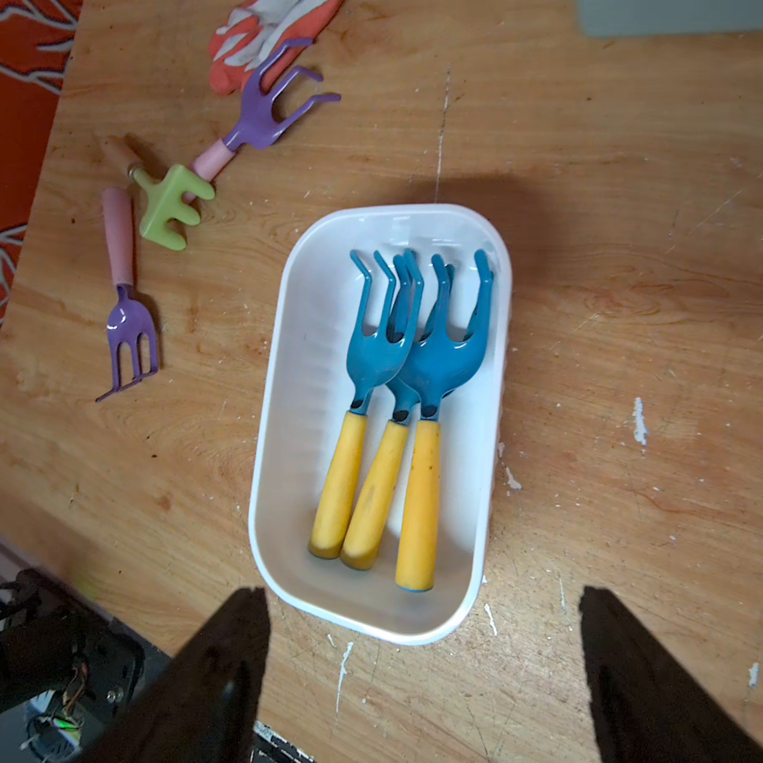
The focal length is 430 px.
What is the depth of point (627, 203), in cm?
29.1
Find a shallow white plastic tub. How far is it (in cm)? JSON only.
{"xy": [357, 599], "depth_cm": 27.7}
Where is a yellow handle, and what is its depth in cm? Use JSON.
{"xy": [421, 512], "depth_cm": 27.9}
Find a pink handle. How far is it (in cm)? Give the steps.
Position in the image: (116, 202)
Endpoints: (115, 187), (123, 283)
Span in pixels = sqrt((123 - 115)^2 + (283 - 187)^2) = 96 px
Physical span ≈ 10.1 cm
Distance = focal length * physical span / span in pixels = 430 * 10.1 / 96 = 45.2 cm
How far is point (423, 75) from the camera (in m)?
0.36
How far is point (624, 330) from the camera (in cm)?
28.2
